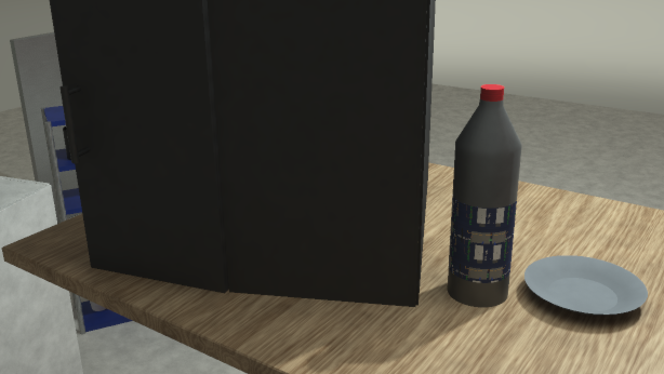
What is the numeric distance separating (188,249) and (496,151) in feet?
1.525

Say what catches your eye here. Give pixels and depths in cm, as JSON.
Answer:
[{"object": "bottle", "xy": [483, 203], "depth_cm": 93.2}, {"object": "plate", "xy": [585, 284], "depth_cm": 104.1}]

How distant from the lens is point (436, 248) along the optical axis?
1.163m

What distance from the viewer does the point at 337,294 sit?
1.007 meters

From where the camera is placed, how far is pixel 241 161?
37.41 inches

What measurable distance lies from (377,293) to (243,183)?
24.9cm

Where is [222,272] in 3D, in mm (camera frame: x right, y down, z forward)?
(-162, 127, 1015)

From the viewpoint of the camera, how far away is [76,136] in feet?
3.331

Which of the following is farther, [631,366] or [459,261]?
[459,261]

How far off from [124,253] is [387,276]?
41.2cm

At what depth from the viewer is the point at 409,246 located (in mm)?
959

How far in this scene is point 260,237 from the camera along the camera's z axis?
99.1 cm

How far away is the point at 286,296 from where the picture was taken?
1.022 m

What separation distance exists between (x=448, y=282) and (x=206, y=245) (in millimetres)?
362

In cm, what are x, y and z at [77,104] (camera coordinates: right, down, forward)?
(-37.3, -12.1, 99.3)

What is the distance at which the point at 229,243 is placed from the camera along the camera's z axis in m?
1.003
